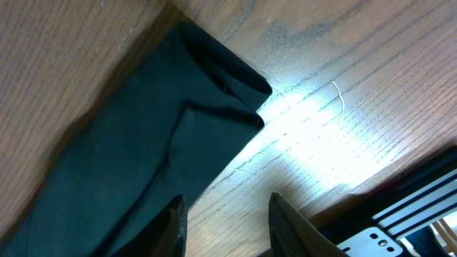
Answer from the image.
depth of the garment seen at x=178, y=121
Measure in inches.
7.1 inches
Find the gripper displacement, left-right and up-down in the camera view, that aligns it with the garment seen at x=178, y=121. Measure in inches.
Left: 1.5 inches / up: 0.0 inches
